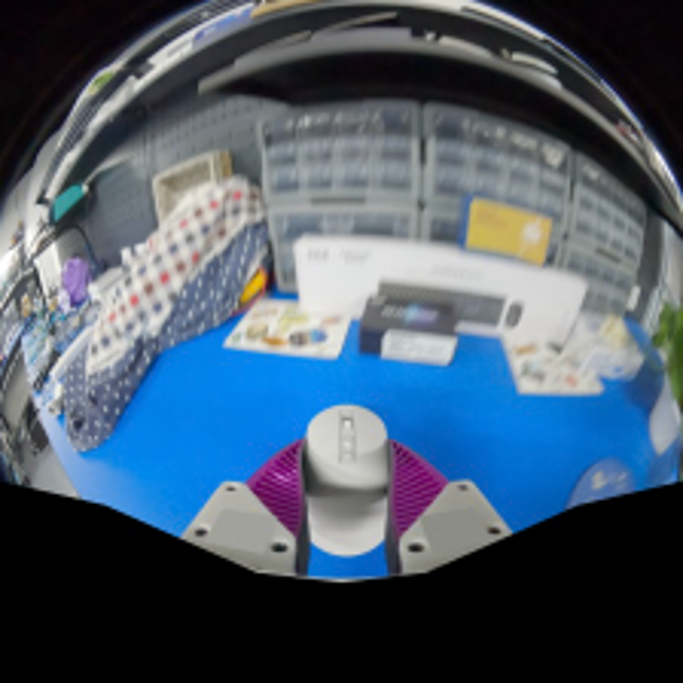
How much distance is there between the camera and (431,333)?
357 millimetres

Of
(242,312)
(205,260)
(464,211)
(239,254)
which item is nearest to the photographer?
(464,211)

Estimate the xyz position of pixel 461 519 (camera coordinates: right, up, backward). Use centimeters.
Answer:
(4.2, -6.3, -7.0)

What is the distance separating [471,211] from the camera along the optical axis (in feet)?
1.03

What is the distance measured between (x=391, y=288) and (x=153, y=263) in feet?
1.38

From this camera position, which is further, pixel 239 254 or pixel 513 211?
pixel 239 254

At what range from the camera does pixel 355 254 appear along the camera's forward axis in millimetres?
406

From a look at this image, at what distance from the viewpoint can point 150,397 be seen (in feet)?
1.12

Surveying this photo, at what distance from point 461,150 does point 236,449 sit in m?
0.53

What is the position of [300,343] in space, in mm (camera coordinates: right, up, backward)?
(-68, -4, -431)

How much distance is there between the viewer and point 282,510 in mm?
83

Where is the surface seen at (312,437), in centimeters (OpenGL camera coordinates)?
(-1.5, -5.0, -13.2)

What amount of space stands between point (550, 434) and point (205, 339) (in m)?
0.58

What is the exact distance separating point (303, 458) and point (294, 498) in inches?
1.47

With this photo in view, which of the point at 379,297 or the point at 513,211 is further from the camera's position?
the point at 379,297

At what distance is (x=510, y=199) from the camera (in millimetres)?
333

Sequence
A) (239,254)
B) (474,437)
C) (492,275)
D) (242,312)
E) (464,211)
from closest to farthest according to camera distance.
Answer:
(474,437) → (464,211) → (492,275) → (239,254) → (242,312)

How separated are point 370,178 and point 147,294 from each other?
43.2 centimetres

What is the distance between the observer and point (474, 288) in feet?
1.26

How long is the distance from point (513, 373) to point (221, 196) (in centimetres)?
61.3

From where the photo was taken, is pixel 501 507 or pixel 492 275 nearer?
pixel 501 507

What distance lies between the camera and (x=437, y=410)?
0.32 meters

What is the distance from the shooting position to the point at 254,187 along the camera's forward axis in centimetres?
49.9
